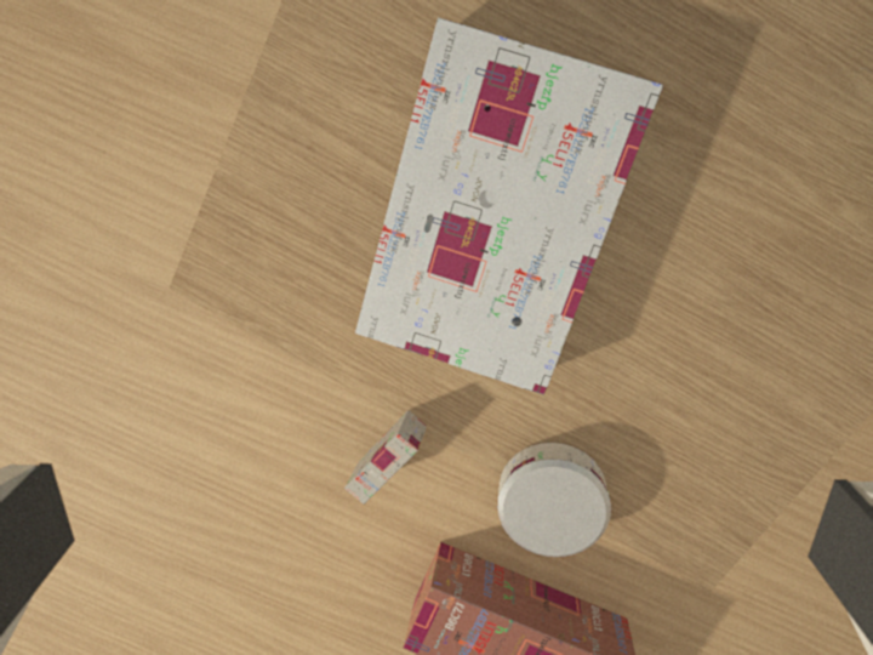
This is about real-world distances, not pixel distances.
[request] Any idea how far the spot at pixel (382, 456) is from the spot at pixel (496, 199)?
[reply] Roughly 20.8 centimetres.
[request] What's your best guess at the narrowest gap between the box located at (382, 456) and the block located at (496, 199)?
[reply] Roughly 6.7 centimetres.
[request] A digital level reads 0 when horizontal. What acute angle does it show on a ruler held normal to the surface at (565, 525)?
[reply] Roughly 90 deg.
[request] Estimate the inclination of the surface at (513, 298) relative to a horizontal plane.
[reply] Roughly 0 deg.
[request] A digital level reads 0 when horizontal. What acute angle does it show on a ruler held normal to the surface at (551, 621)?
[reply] Roughly 0 deg.
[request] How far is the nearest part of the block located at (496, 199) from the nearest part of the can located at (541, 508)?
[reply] Roughly 5.8 centimetres.
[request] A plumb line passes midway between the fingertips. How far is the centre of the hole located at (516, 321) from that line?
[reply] Roughly 6.4 centimetres.
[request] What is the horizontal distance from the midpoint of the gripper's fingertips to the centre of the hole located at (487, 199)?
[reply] Roughly 2.2 centimetres.
